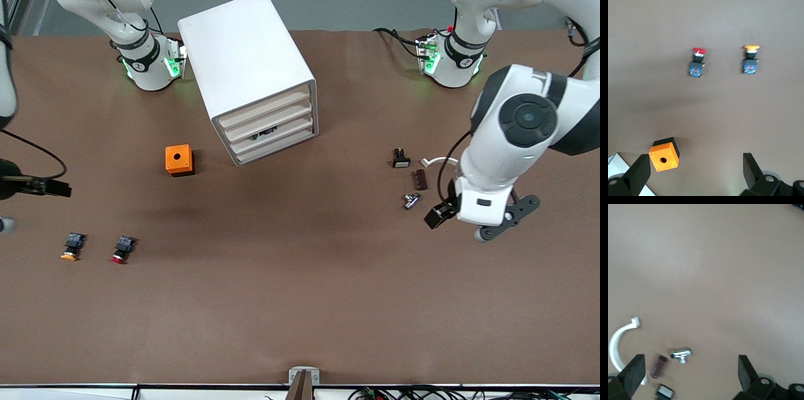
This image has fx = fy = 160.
The distance from the white curved clip located at column 613, row 346 to pixel column 654, row 287 is 8.5 in.
Pixel column 739, row 310 appears at a camera distance of 17.7 in.
The distance from the camera to the white curved clip located at column 613, row 346 comes out to 18.1 in.
The scene depth at pixel column 654, row 287 is 18.0 in.
Straight-line distance, pixel column 739, row 310 to pixel column 673, row 355: 9.0 in.
Along the camera's viewing axis, pixel column 673, row 355 is 17.7 in out.
Pixel column 799, row 276 has a depth from the camera of 17.2 in.
